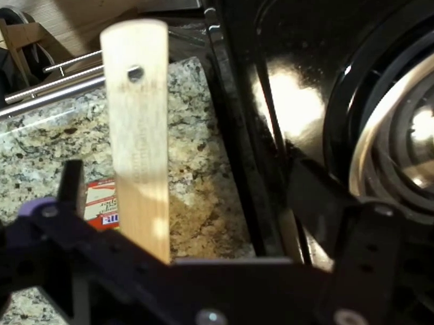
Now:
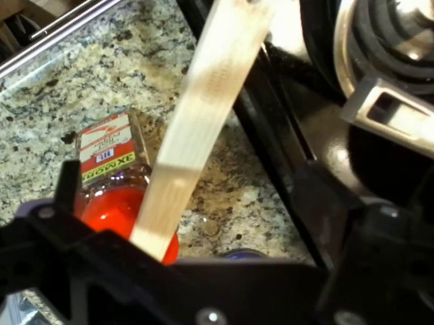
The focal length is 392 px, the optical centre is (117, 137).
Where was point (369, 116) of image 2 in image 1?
hidden
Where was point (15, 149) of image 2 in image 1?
[16, 186]
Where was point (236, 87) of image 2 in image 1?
moved
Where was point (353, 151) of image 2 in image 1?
hidden
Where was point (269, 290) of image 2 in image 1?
on the gripper
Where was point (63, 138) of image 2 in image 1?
hidden
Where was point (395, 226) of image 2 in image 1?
on the gripper
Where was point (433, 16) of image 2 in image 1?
out of view
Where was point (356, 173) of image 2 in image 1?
hidden
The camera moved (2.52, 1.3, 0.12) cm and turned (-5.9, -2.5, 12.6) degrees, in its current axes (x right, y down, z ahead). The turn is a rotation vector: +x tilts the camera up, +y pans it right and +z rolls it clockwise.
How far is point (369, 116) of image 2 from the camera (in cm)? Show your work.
Same point in image 1: hidden, so can't triangulate
Depth by eye: about 16.7 cm
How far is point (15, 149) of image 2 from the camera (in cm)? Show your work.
Same point in image 1: (16, 186)
Lens distortion: small
With the camera's turn undone = (16, 186) rotated by (5.9, 2.5, -12.6) degrees = (43, 164)
Disparity in x = 43 - 15 = 28 px
Pixels from centre = 43 - 117 = -74 px
Depth = (focal length * move right - pixels from centre * move ahead) / disparity = (392 * 2.52 - (-74) * 0.12) / 28 = (987.84 - (-8.88)) / 28 = 996.72 / 28 = 35.6 cm
